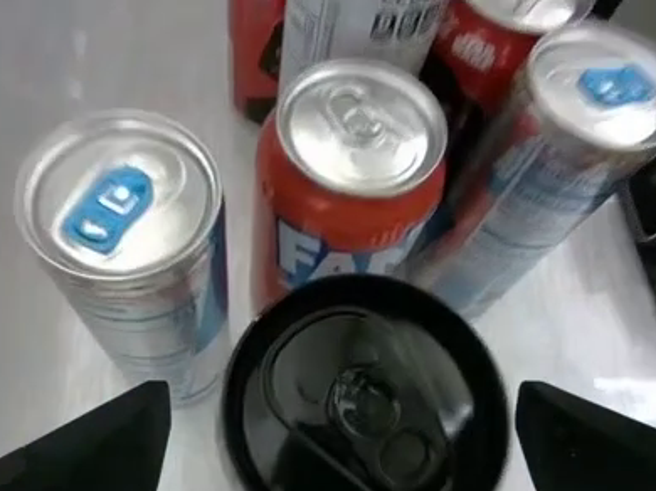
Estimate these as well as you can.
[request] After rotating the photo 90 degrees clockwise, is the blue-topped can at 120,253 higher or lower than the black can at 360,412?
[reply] higher
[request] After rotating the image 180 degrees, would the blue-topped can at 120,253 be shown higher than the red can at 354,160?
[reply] yes
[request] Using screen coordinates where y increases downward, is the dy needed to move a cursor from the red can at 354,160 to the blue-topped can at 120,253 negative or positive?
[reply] positive
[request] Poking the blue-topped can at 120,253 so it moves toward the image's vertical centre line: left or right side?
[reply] left
